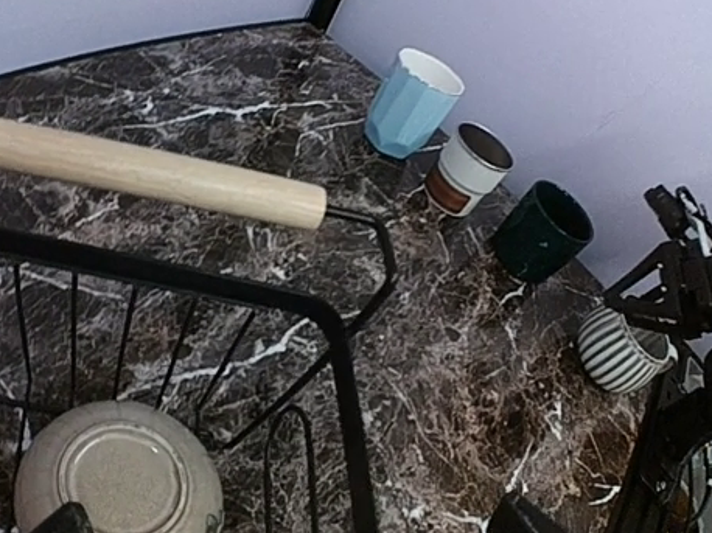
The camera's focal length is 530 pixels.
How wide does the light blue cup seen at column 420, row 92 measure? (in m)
0.074 meters.

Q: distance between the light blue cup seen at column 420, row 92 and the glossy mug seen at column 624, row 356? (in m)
0.341 meters.

